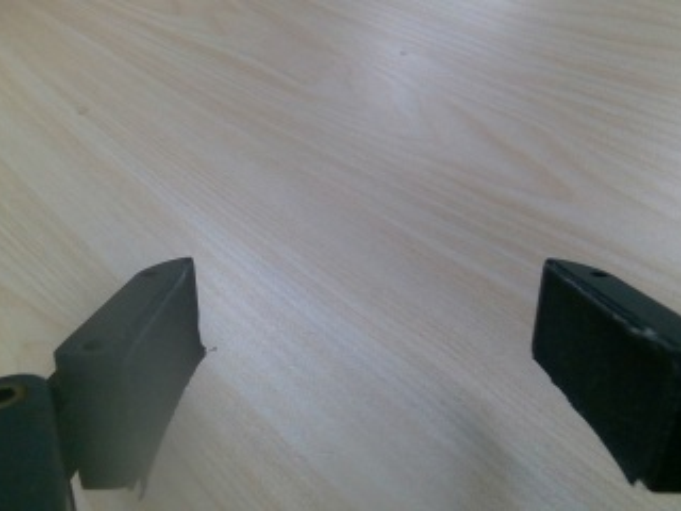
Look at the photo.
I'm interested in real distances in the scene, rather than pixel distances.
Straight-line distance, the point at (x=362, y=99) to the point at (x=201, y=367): 14.0cm.
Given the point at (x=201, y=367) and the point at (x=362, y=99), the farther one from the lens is the point at (x=362, y=99).
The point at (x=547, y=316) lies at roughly 9.5cm from the camera.
